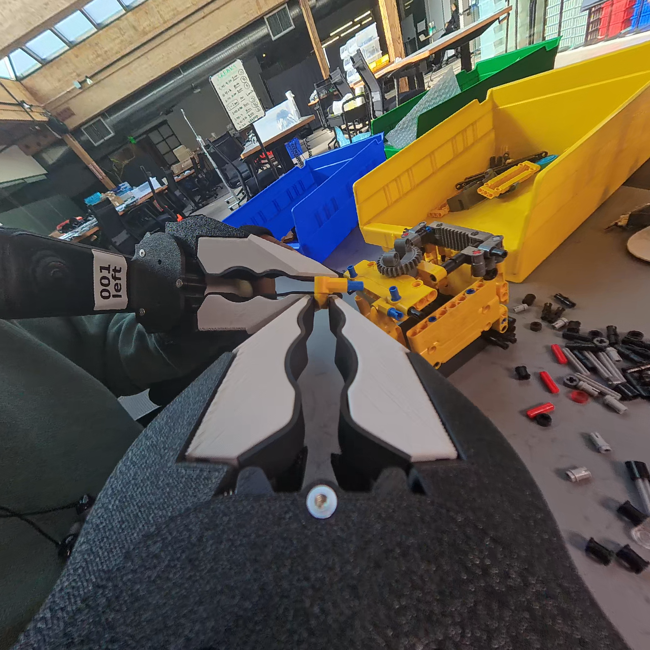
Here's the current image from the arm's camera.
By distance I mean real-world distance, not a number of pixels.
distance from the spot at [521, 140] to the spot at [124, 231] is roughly 146.1 in
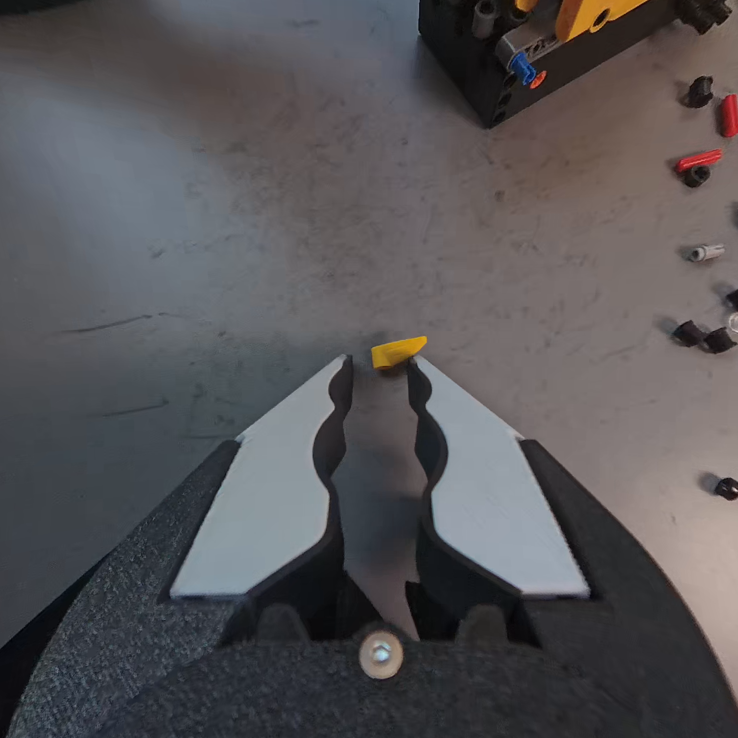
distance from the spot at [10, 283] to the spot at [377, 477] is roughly 7.0 in
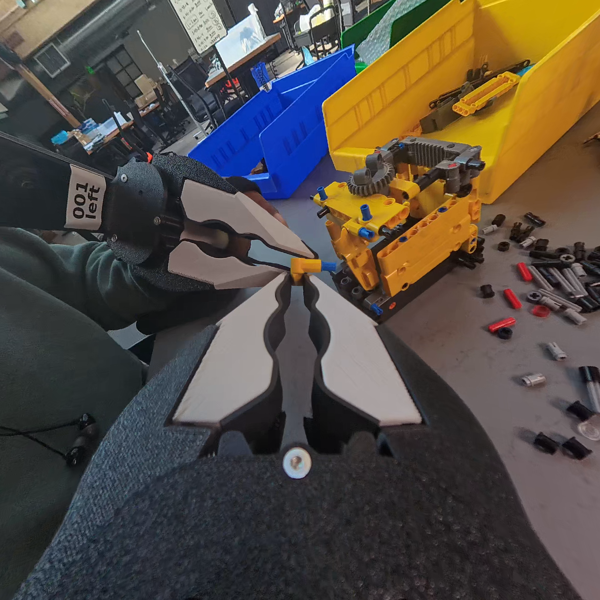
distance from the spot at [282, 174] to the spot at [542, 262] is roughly 13.1 in
